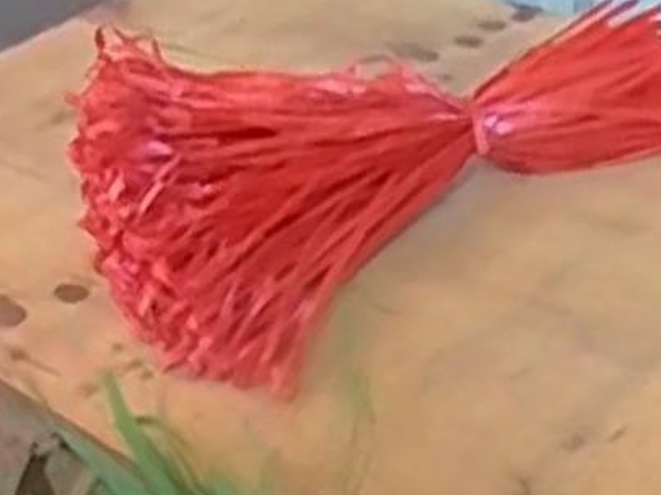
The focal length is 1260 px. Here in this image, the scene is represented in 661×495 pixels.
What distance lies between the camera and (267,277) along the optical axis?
0.564 meters

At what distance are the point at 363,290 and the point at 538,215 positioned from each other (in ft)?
0.352

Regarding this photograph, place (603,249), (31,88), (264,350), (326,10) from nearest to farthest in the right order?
(264,350) < (603,249) < (31,88) < (326,10)

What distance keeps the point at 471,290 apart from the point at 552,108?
12.2 cm

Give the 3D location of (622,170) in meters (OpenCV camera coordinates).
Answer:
(0.153, -0.041, 0.659)

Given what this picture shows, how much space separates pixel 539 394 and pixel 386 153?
6.09 inches

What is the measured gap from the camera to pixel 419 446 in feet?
1.640

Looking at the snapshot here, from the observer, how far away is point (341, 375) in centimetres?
54.0

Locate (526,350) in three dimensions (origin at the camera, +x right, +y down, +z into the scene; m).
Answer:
(0.085, 0.045, 0.543)

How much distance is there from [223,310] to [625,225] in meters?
0.212

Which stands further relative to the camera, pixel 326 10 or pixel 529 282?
pixel 326 10

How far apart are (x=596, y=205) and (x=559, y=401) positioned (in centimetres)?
15.4

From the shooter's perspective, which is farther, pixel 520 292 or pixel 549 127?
pixel 549 127

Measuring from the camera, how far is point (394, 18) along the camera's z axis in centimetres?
90.1

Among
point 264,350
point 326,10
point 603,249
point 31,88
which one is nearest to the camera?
point 264,350

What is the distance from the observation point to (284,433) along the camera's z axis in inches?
20.20

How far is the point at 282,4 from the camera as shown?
2.967 feet

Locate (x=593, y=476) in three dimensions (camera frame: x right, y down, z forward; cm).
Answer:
(10.1, 8.8, 47.9)

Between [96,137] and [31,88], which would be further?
[31,88]

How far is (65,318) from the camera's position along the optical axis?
0.613 metres

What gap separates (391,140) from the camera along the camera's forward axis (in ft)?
2.029

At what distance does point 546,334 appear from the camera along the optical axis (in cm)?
55.3

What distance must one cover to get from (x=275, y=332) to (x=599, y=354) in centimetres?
14.1
